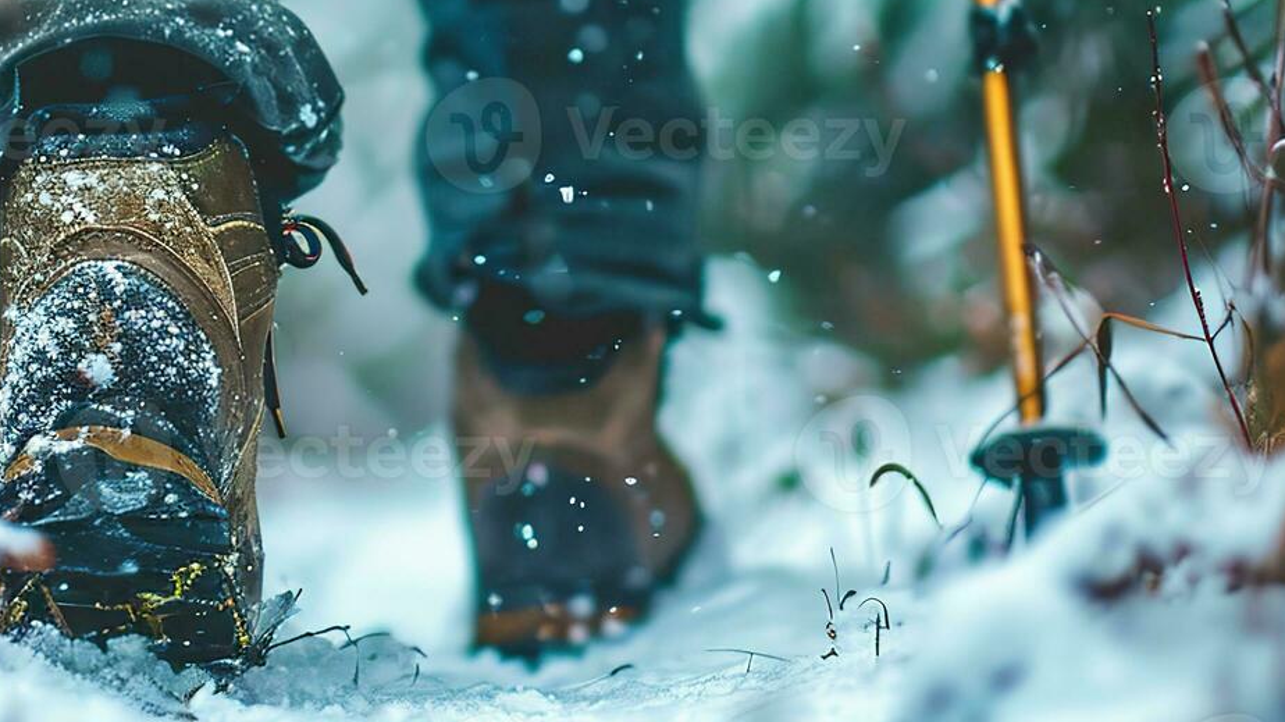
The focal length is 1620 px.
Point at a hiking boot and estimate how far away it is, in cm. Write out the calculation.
Pixel: (135, 387)
Endpoints: (135, 139), (168, 660)
Size in the image = √((168 − 135)² + (660 − 139)²) = 522 px
Physical size ≈ 18.4 cm
Depth = focal length × physical size ÷ size in the image = 1620 × 18.4 ÷ 522 = 57.1 cm
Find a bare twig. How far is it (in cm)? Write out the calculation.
Pixel: (1184, 234)
Endpoints: (1149, 10), (1242, 438)
Size in the image = √((1242 − 1149)² + (438 − 10)²) = 438 px
Physical size ≈ 14.4 cm
Depth = focal length × physical size ÷ size in the image = 1620 × 14.4 ÷ 438 = 53.3 cm
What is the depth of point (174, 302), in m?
0.585
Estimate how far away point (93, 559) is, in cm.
51.0
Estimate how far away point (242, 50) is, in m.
0.626
